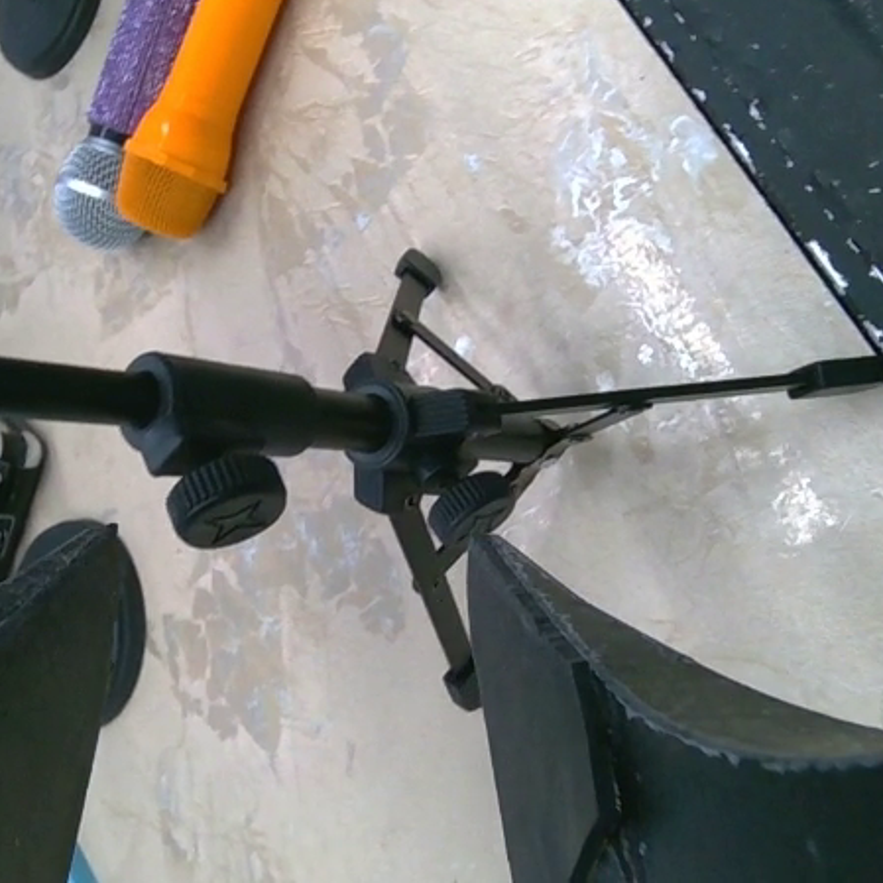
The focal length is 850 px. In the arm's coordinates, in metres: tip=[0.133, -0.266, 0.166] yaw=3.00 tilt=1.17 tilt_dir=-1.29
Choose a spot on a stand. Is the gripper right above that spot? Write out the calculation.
Stand: at (213, 415)
Going straight down, the gripper lands at: (658, 554)
Gap right in the image ≈ -0.016 m
Gap up in the image ≈ 0.026 m
Image right, in the arm's axes = (cos(yaw), sin(yaw)) = (cos(3.00), sin(3.00)) = (-0.990, 0.141)
Image up, in the arm's axes = (-sin(yaw), cos(yaw)) = (-0.141, -0.990)
Move = gap right · image right + gap up · image up = -0.016 · (-0.990, 0.141) + 0.026 · (-0.141, -0.990) = (0.012, -0.028) m
Target = tip + move = (0.133, -0.266) + (0.012, -0.028) = (0.145, -0.294) m
Distance to move = √(0.012² + (-0.028)²) = 0.030 m
Lined up (within 0.02 m)? 0.030 ≥ 0.02, so no
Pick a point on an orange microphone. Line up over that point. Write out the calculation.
Orange microphone: at (177, 150)
Going straight down, the gripper lands at: (658, 554)
Gap right in the image ≈ -0.186 m
Gap up in the image ≈ 0.177 m
Image right, in the arm's axes = (cos(yaw), sin(yaw)) = (cos(3.00), sin(3.00)) = (-0.990, 0.141)
Image up, in the arm's axes = (-sin(yaw), cos(yaw)) = (-0.141, -0.990)
Move = gap right · image right + gap up · image up = -0.186 · (-0.990, 0.141) + 0.177 · (-0.141, -0.990) = (0.159, -0.201) m
Target = tip + move = (0.133, -0.266) + (0.159, -0.201) = (0.292, -0.467) m
Distance to move = √(0.159² + (-0.201)²) = 0.256 m
Lined up already (within 0.02 m)? 0.256 ≥ 0.02, so no
